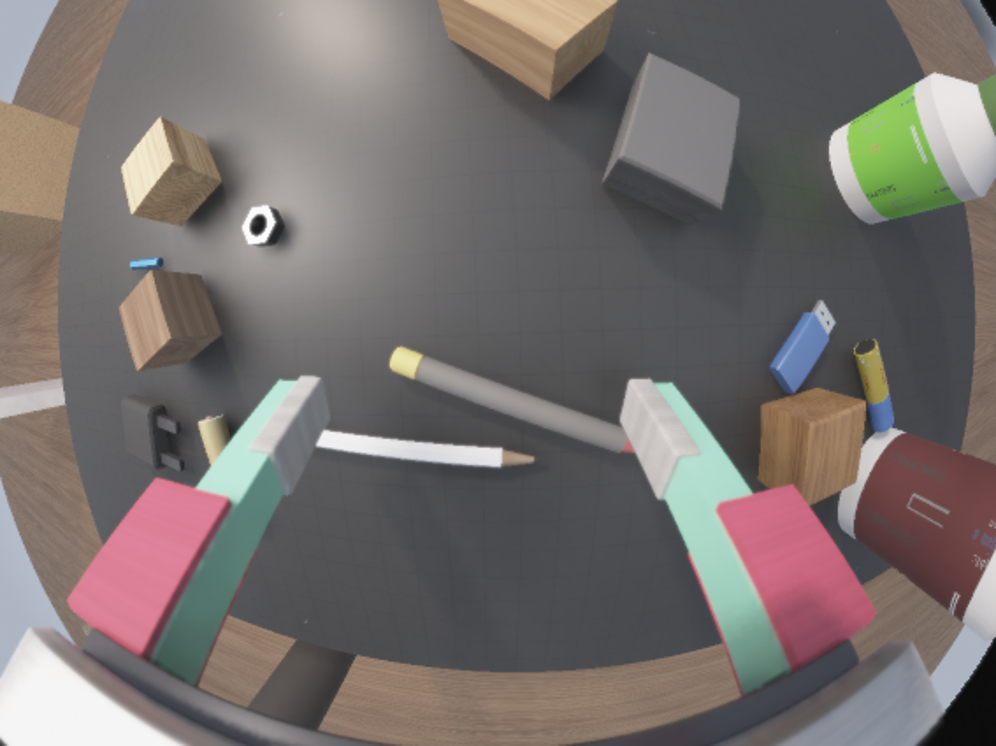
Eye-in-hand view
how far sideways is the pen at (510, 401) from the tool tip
right by 0.012 m

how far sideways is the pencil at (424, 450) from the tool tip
left by 0.019 m

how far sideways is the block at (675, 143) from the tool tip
right by 0.065 m

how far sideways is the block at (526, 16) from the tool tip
right by 0.017 m

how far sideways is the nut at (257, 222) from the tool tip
left by 0.097 m

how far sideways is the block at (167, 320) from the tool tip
left by 0.127 m

